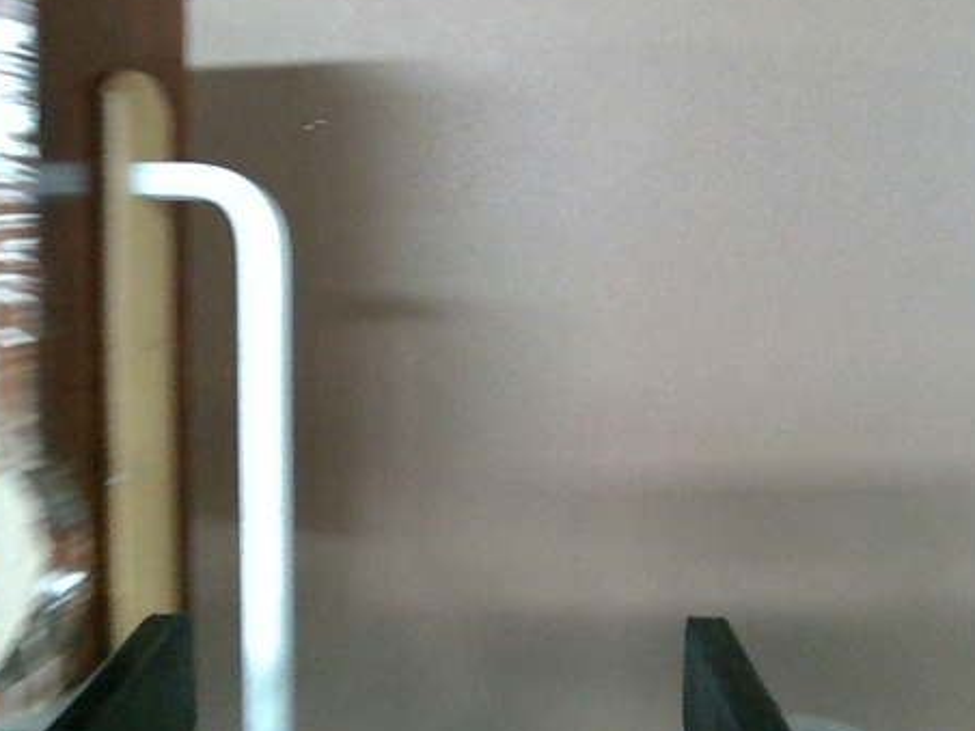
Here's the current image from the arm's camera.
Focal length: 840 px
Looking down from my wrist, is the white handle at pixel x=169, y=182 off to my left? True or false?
True
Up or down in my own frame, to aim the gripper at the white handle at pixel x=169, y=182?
Go up.
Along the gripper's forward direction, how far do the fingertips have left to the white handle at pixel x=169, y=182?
I'd say 1.0 inches.
